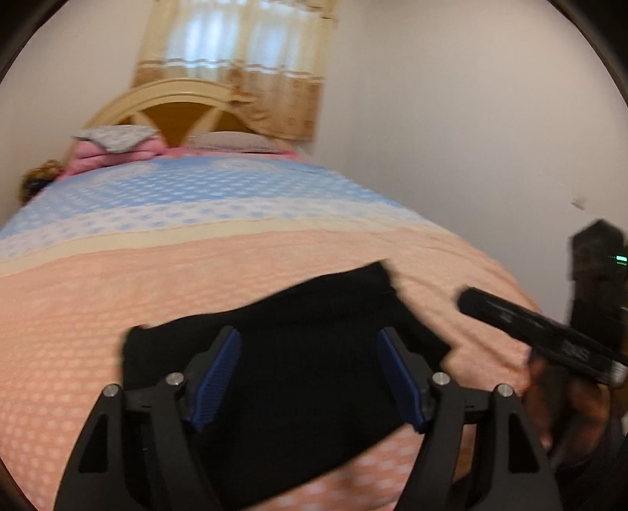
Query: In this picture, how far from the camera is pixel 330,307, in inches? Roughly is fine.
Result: 11 in.
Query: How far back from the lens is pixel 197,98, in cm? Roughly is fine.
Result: 126 cm.
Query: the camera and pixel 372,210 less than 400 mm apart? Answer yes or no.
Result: No.
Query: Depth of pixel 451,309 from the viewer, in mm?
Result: 311 mm.
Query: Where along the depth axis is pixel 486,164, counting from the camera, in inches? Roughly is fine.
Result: 41 in.
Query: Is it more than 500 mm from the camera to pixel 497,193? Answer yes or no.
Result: Yes.
